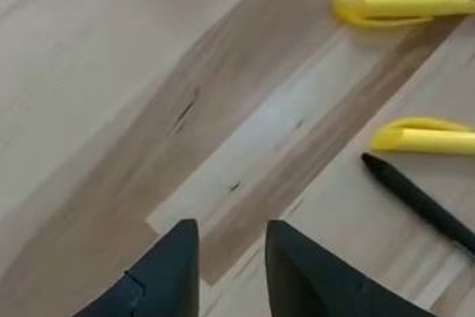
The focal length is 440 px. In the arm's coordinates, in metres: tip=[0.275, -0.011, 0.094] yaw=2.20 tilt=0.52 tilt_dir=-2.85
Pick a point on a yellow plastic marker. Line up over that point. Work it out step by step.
Yellow plastic marker: pixel (368, 8)
Going straight down, the gripper lands at: (182, 236)
Gap right in the image: about 0.090 m
Gap up in the image: about 0.112 m
Image right, in the arm's axes = (cos(yaw), sin(yaw)) = (cos(2.20), sin(2.20)) = (-0.589, 0.808)
Image up, in the arm's axes = (-sin(yaw), cos(yaw)) = (-0.808, -0.589)
Move = gap right * image right + gap up * image up = 0.090 * (-0.589, 0.808) + 0.112 * (-0.808, -0.589) = (-0.144, 0.007) m
Goal = tip + move = (0.275, -0.011) + (-0.144, 0.007) = (0.131, -0.004) m
Distance to move = sqrt((-0.144)^2 + 0.007^2) = 0.144 m
Lined up before moving (within 0.02 m)? 0.144 >= 0.02, so no
